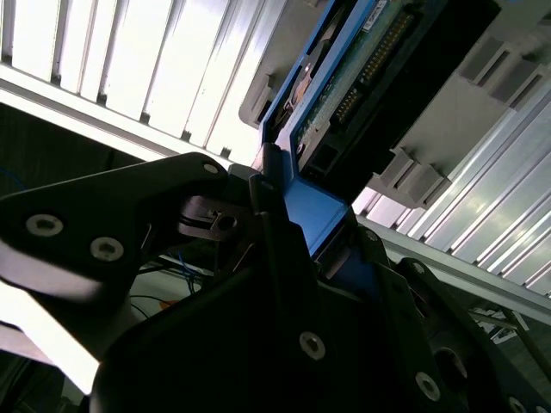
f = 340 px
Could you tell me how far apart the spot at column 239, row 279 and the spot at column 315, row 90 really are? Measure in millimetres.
Estimated: 104 millimetres.

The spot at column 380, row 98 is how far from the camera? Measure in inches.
Roughly 4.5 inches from the viewpoint.

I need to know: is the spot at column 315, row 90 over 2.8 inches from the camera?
yes

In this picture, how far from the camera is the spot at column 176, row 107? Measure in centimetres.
I'd estimate 30.8 centimetres.

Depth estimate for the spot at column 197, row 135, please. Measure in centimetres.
The spot at column 197, row 135 sits about 32.2 centimetres away.

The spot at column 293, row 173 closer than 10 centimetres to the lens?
no

